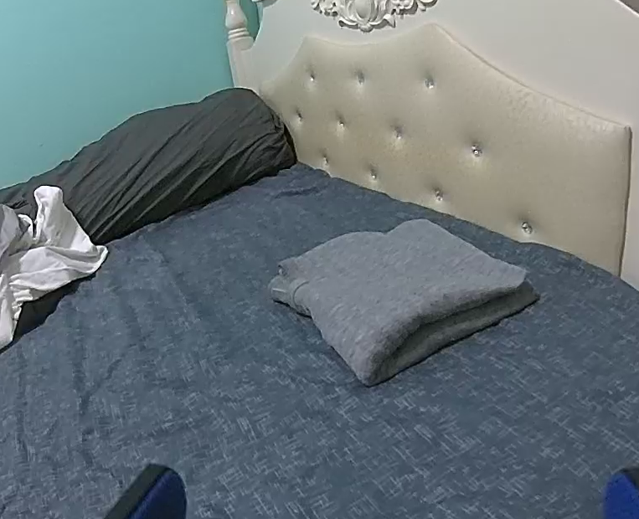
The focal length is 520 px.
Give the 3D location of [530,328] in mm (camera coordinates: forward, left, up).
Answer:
(548, -239, -76)

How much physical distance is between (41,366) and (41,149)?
86.6 centimetres

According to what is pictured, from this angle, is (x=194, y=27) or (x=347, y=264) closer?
(x=347, y=264)

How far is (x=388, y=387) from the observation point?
530 millimetres

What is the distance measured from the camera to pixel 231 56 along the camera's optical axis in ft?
4.966

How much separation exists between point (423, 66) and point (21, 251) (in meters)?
0.857

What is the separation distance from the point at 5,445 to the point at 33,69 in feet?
3.717

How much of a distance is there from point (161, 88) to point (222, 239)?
701mm

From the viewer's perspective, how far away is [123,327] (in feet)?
2.653

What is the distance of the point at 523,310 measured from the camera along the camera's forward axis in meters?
0.580

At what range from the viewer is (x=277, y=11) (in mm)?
1186

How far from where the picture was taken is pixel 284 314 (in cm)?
73.4

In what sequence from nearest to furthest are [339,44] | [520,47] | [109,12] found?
1. [520,47]
2. [339,44]
3. [109,12]

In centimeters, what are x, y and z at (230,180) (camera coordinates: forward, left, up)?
(125.0, 22.0, 19.6)

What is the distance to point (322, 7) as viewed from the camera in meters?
0.999

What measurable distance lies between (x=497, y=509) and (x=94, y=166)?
116.4 cm

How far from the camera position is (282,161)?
1289mm

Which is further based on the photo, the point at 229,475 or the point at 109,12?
the point at 109,12

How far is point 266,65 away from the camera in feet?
4.391

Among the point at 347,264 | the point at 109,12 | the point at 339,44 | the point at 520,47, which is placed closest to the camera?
the point at 520,47

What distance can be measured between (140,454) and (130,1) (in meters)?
1.325

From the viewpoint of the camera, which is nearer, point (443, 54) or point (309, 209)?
point (443, 54)

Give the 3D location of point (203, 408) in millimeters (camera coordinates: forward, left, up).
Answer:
(582, 141, -172)
